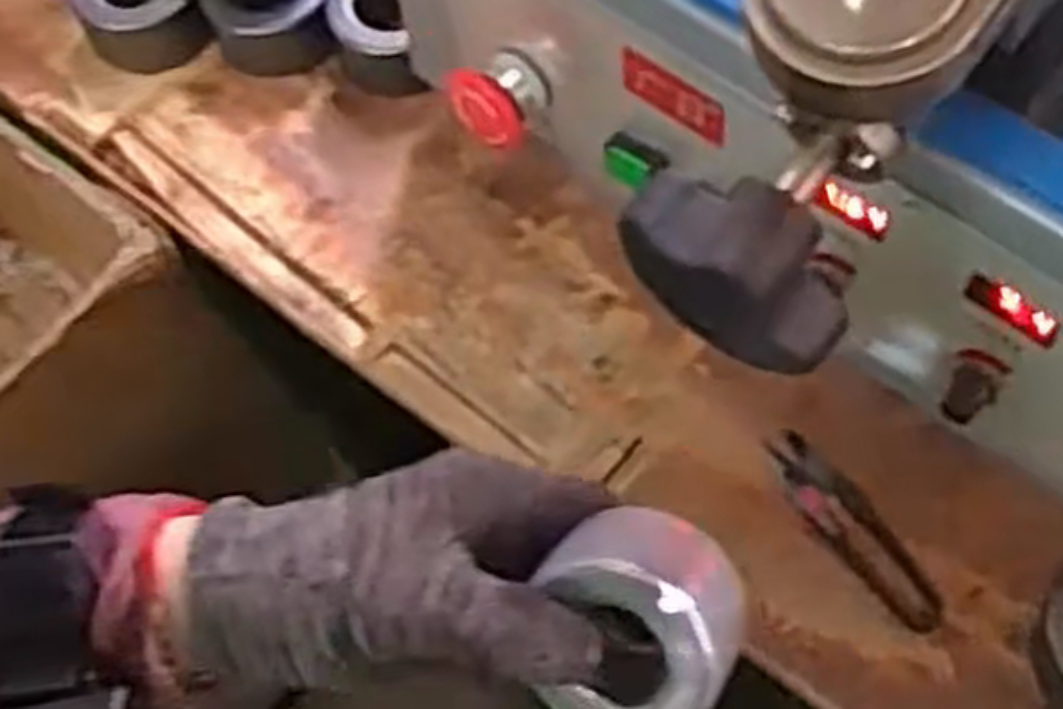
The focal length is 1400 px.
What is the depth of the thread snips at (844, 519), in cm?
57.1
